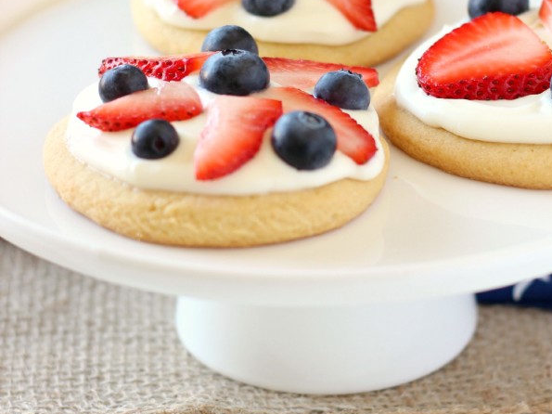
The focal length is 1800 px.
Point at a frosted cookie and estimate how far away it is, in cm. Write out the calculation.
Pixel: (221, 149)
Edges: (44, 152), (385, 147)
Size in pixels = sqrt((385 - 44)^2 + (152 - 147)^2) = 341 px
Real size ≈ 7.6 cm
Distance = focal length * real size / size in pixels = 1800 * 7.6 / 341 = 40.1 cm
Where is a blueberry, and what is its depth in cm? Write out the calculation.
Pixel: (234, 72)
Edges: (201, 72), (268, 73)
Size in pixels = sqrt((268 - 201)^2 + (73 - 72)^2) = 67 px
Real size ≈ 1.5 cm
Distance = focal length * real size / size in pixels = 1800 * 1.5 / 67 = 40.3 cm
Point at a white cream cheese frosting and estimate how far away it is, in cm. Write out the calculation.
Pixel: (182, 158)
Edges: (69, 145), (380, 169)
Size in pixels = sqrt((380 - 69)^2 + (169 - 145)^2) = 312 px
Real size ≈ 7.0 cm
Distance = focal length * real size / size in pixels = 1800 * 7.0 / 312 = 40.4 cm
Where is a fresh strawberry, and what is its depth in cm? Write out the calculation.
Pixel: (486, 60)
Edges: (416, 70), (551, 53)
Size in pixels = sqrt((551 - 416)^2 + (70 - 53)^2) = 136 px
Real size ≈ 3.3 cm
Distance = focal length * real size / size in pixels = 1800 * 3.3 / 136 = 43.7 cm
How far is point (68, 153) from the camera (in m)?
0.416
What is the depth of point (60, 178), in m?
0.410
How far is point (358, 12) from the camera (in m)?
0.471
